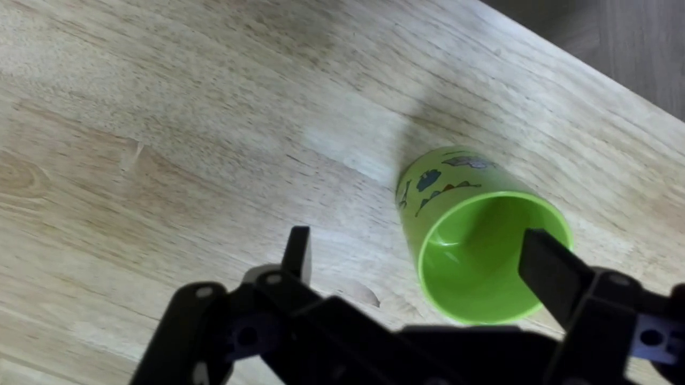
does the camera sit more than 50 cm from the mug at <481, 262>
no
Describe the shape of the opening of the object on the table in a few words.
Round, like a circle
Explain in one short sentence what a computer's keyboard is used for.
A keyboard is used to type text and commands into a computer.
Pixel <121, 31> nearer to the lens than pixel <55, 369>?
yes
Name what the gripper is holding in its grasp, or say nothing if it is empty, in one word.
Nothing
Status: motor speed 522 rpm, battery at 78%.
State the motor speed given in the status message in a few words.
522 rpm
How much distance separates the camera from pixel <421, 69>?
26.9 cm
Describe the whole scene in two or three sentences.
A bright green cup with small printed cartoon pictures sits on a light wooden surface. The black jaws of a gripper are open at the bottom of the view. A darker floor shows in the top right corner.
